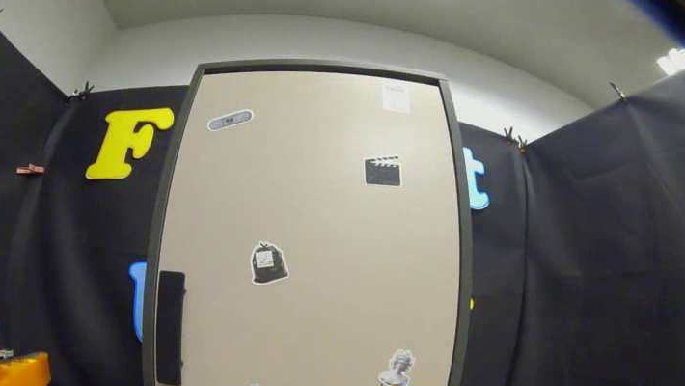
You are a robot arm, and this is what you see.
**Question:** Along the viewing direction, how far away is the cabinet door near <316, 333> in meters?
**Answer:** 0.282

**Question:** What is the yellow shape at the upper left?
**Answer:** A letter F

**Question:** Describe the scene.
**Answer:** A tall beige door or panel with a dark frame stands in the middle, decorated with several black, grey and white stickers. Black fabric hangs around it, held up by clips, with yellow and blue letter shapes attached. A pale wall and ceiling are visible above, and part of something orange shows at the lower left.

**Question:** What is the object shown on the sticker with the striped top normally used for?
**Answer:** Marking takes when filming

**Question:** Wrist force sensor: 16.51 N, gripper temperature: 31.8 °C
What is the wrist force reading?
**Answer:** The wrist force sensor reads 16.51 N.

